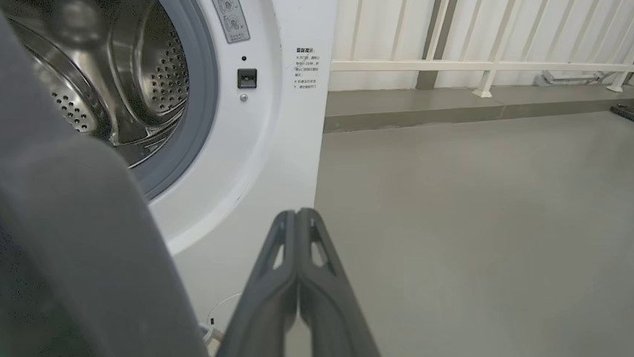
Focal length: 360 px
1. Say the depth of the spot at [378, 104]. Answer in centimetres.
About 138.1cm
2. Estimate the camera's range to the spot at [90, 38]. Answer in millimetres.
About 561mm
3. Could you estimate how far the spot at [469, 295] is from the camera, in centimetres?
About 74.8cm
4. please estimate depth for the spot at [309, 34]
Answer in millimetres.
About 359mm
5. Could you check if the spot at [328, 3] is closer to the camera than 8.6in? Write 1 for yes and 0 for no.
0
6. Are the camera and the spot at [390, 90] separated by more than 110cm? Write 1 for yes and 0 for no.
1
